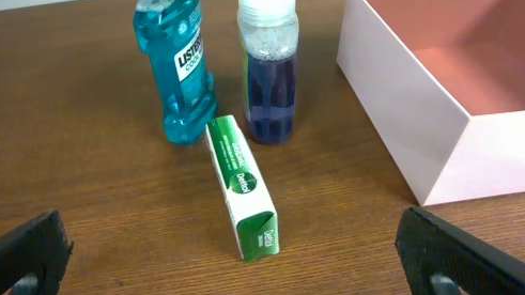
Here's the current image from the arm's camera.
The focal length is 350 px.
Q: Sideways move to line up with the toothpaste, please. Measure in millimetres. Count left as positive.
A: -2
Q: How far ahead, along the approach direction, is the toothpaste from the gripper fingers (millimetres)?
A: 108
Q: Homework: in the wrist camera image, how far above or below the gripper axis is the teal mouthwash bottle at (167, 19) (millimetres)? Use signs: + is down.
A: -21
Q: Measured only along the gripper's pointing direction, how far away from the fingertips is the teal mouthwash bottle at (167, 19) (millimetres)?
A: 167
Q: Is the teal mouthwash bottle at (167, 19) to the gripper's left or to its right?
A: left
